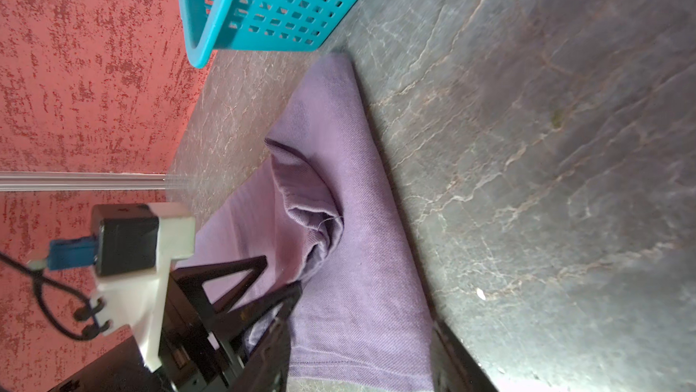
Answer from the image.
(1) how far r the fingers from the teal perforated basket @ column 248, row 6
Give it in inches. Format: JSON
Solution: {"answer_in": 7.8}
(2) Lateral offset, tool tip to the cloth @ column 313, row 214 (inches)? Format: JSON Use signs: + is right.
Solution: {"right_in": -1.5}
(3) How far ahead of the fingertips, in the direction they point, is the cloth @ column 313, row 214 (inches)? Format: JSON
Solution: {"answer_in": 5.0}
